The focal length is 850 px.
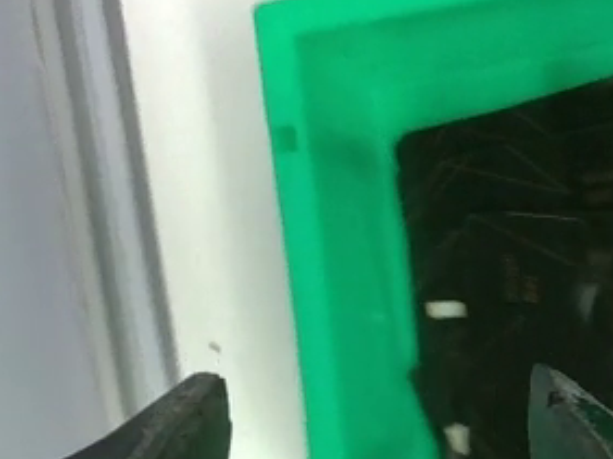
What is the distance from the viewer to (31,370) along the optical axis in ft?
1.105

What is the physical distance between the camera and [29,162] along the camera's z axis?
359 mm

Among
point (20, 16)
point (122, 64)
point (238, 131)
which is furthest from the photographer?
point (20, 16)

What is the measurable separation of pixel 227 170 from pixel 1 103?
108 mm

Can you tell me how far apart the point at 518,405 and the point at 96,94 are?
0.199 meters

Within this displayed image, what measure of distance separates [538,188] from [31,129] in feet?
0.698

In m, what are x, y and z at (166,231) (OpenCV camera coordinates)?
(-0.051, 0.001, 0.315)

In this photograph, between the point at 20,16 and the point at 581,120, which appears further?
the point at 20,16

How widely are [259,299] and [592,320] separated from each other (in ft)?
0.375

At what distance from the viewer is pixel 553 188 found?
0.868 feet

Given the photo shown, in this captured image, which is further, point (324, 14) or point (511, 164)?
point (511, 164)

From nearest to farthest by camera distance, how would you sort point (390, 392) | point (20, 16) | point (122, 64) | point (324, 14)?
point (324, 14) → point (390, 392) → point (122, 64) → point (20, 16)

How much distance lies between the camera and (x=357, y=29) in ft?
0.722

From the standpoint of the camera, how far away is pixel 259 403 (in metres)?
0.300

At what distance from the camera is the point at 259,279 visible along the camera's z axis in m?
0.303

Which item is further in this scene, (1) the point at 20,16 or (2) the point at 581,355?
(1) the point at 20,16

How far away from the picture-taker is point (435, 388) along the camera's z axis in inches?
10.75

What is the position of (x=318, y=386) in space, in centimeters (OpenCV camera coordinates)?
(0.3, 4.0, 21.7)

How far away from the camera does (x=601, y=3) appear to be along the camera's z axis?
0.215 m

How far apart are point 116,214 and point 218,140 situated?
5.3cm

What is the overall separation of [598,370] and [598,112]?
8.1 centimetres

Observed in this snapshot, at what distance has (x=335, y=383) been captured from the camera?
0.709ft

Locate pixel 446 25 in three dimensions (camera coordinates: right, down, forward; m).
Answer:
(0.037, -0.053, 0.221)
